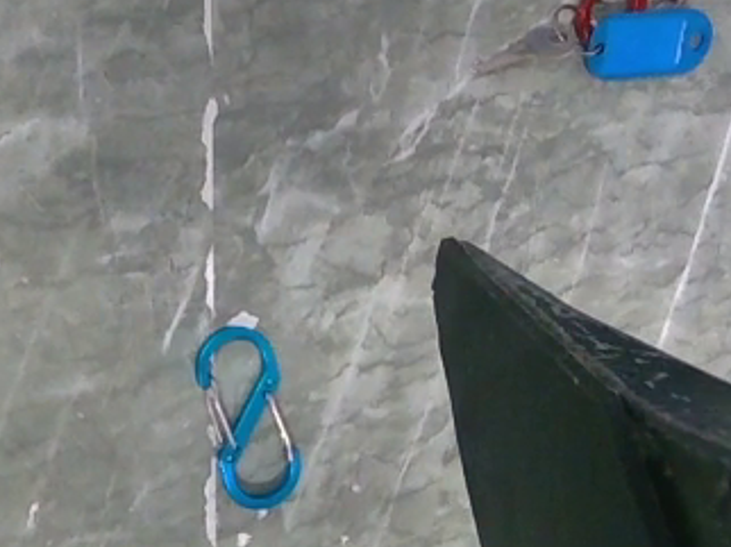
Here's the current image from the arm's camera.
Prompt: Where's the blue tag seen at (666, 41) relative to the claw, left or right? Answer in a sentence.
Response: The side of the gripper that the blue tag seen at (666, 41) is on is the right.

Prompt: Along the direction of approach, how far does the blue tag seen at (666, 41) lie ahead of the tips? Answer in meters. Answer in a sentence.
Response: Along where the gripper points, the separation between its tips and the blue tag seen at (666, 41) is 0.13 meters.

